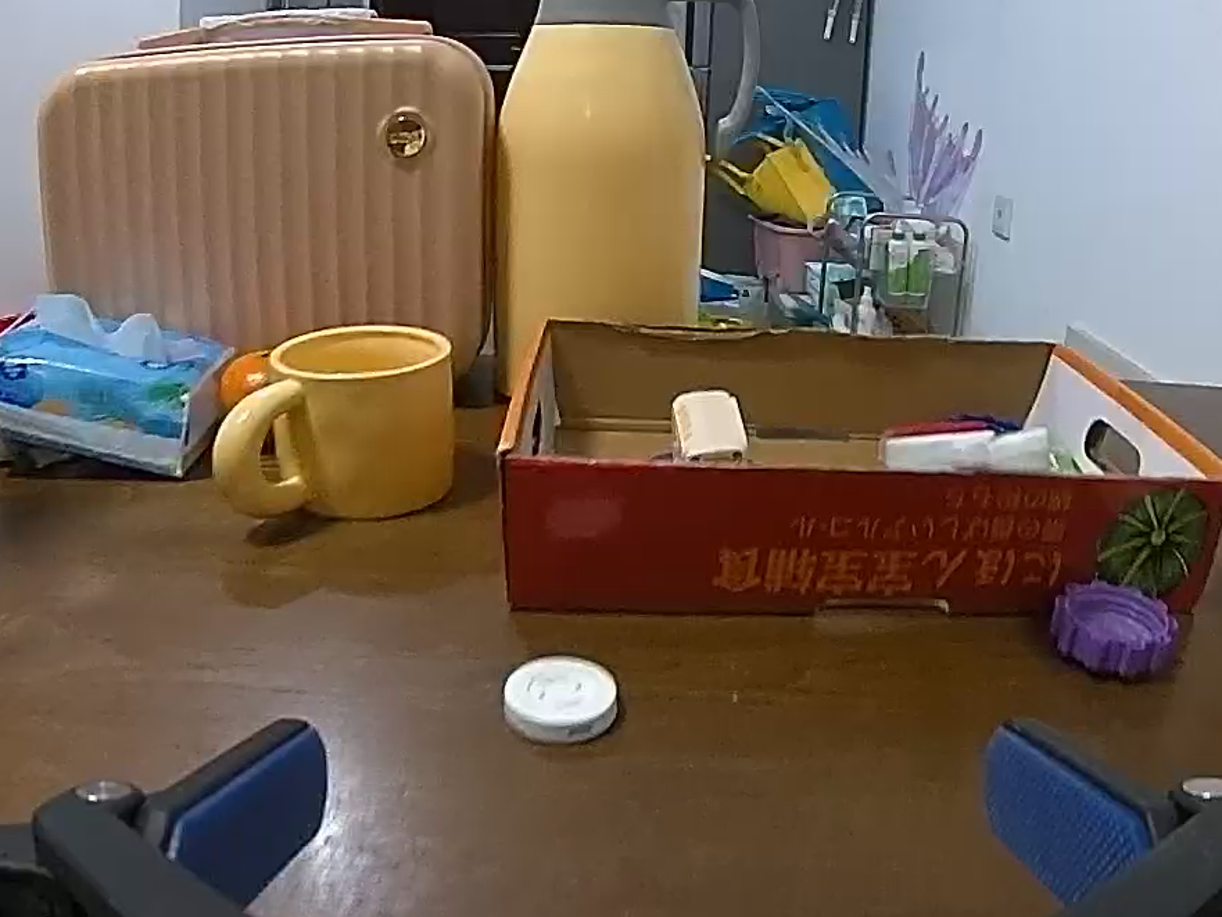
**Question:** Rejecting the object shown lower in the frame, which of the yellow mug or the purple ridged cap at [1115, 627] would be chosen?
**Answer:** the yellow mug

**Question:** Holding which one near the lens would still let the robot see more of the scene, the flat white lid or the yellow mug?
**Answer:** the flat white lid

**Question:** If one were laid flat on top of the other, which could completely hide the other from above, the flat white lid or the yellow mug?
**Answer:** the yellow mug

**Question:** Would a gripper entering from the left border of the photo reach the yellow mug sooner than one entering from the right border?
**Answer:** yes

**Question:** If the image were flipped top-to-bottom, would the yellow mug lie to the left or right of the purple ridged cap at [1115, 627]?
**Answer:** left

